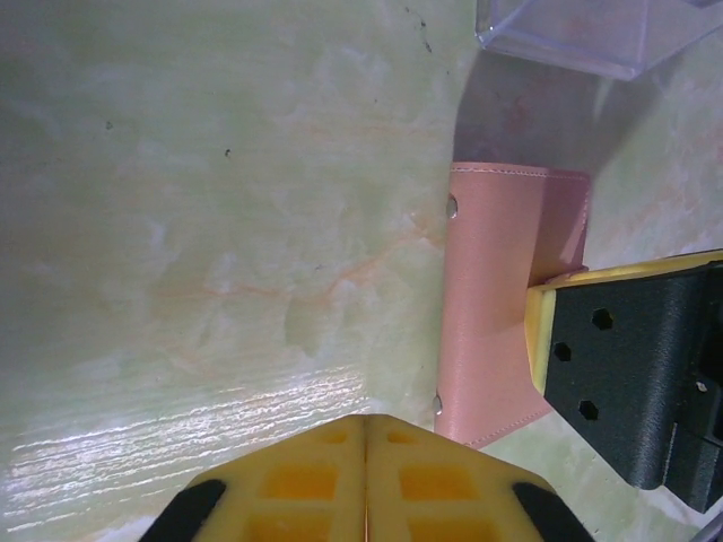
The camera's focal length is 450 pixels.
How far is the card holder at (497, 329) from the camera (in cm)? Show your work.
Real size ≈ 10.4 cm
Edge pixels: (502, 434), (521, 166)
Size in the image = √((521 − 502)² + (434 − 166)²) = 269 px
Distance = focal length × real size / size in the image = 450 × 10.4 / 269 = 17.4 cm
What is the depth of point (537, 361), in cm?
14.5
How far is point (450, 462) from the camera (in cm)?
7.1
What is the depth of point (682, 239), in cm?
27.0
